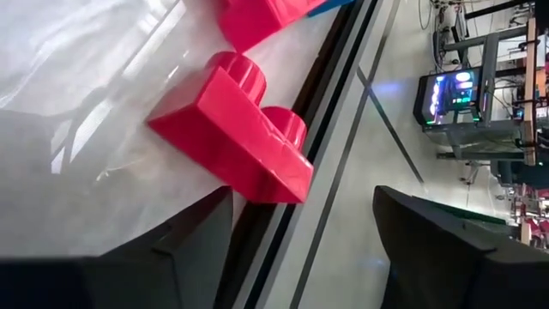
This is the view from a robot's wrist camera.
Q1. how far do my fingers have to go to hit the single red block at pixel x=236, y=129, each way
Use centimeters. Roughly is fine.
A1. 2 cm to the left, 3 cm up, 0 cm forward

